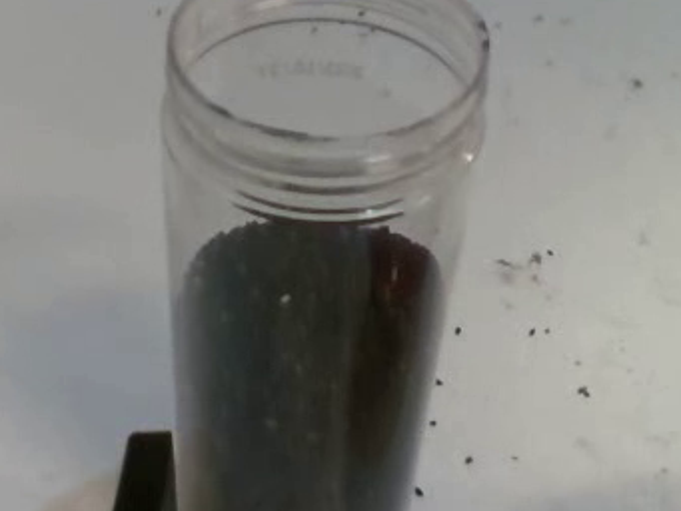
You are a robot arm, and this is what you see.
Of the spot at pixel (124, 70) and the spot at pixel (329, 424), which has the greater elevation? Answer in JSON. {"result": "spot at pixel (329, 424)"}
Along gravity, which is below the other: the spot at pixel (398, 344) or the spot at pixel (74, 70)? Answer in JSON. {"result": "spot at pixel (74, 70)"}
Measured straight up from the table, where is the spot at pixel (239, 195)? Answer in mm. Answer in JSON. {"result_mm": 163}
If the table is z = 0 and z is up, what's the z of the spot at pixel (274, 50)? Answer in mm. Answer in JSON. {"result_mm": 169}
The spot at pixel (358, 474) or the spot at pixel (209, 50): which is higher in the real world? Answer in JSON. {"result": "spot at pixel (209, 50)"}
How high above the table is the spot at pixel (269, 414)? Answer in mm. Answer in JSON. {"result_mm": 98}
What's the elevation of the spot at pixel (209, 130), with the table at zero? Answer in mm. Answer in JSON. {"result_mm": 175}
